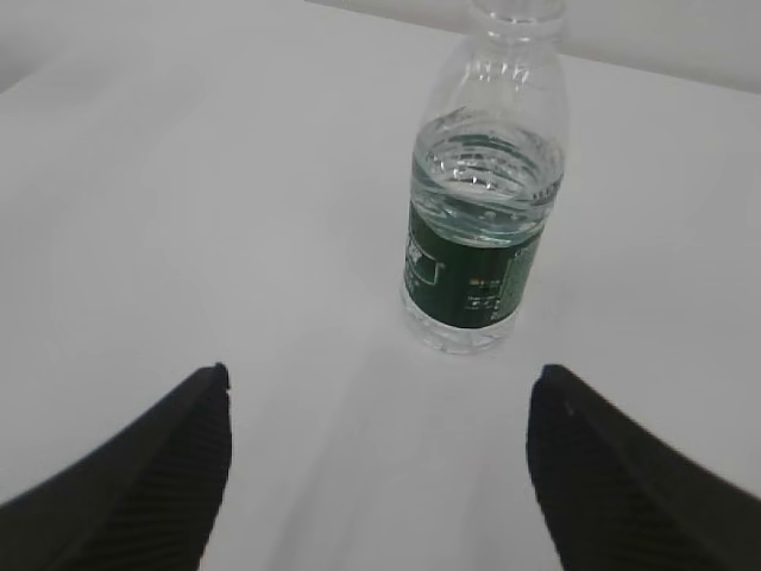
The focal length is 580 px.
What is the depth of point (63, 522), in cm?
6.6
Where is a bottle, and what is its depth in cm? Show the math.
Position in the image: (482, 226)
Edges: (412, 168), (561, 180)
Size in pixels = √((561 − 412)² + (180 − 168)²) = 149 px
Real size ≈ 5.7 cm
Depth = focal length × real size ÷ size in pixels = 580 × 5.7 ÷ 149 = 22.2 cm
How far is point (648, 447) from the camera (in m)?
0.087
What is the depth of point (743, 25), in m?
0.444
